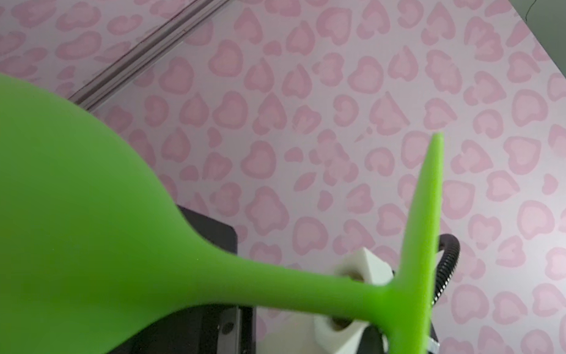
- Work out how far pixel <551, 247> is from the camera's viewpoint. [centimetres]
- About 71.0 centimetres
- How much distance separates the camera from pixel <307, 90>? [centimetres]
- About 82.2 centimetres
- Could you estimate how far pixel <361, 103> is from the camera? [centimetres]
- About 79.5 centimetres
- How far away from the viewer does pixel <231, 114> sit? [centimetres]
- About 86.7 centimetres
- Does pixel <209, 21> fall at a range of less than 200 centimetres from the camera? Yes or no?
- Yes
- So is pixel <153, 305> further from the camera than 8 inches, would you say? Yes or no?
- No
